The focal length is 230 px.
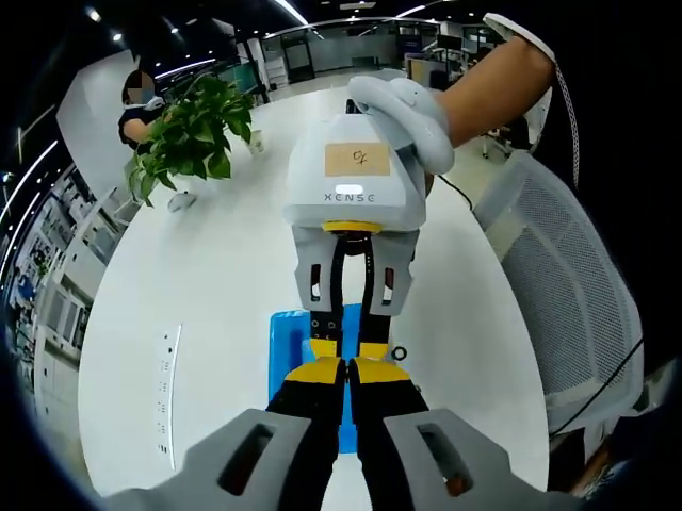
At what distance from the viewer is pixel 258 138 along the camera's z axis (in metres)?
0.62

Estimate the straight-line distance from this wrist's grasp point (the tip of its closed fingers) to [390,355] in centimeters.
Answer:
16.7

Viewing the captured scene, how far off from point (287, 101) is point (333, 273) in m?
1.51

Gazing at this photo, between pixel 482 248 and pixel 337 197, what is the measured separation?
0.34 m

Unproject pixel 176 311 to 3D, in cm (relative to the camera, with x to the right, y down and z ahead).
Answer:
(-32.9, 10.8, 33.8)

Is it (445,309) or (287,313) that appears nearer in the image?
(287,313)

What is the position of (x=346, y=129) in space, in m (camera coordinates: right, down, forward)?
(0.001, -0.052, 0.083)

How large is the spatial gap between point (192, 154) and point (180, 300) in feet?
1.05

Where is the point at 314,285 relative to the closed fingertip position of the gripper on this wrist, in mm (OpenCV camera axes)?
(-25, -37, 42)

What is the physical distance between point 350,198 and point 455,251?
313 mm

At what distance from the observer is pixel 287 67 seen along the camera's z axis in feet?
13.73

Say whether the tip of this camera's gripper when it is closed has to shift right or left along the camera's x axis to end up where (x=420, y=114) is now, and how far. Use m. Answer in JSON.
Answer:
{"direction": "right", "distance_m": 0.027}

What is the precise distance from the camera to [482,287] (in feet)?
0.95

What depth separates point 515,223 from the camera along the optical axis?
32.2 cm

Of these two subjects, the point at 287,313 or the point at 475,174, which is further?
the point at 475,174

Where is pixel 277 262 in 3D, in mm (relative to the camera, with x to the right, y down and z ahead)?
(-116, 11, 376)

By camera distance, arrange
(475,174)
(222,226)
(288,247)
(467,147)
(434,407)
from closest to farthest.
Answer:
(434,407)
(288,247)
(222,226)
(475,174)
(467,147)

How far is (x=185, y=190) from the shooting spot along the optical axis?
545 millimetres

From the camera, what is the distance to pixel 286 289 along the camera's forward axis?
0.34 m

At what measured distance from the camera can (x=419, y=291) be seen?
307 millimetres

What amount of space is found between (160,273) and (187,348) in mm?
246

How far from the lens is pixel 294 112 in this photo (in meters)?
0.95

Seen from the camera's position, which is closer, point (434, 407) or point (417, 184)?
point (417, 184)

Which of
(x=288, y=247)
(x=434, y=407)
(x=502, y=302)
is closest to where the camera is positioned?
(x=434, y=407)

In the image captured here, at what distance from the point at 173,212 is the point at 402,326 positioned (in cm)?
74.1

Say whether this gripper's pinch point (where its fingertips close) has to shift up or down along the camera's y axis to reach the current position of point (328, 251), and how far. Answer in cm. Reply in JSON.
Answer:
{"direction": "up", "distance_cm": 6.1}

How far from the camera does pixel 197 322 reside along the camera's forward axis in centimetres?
32.0
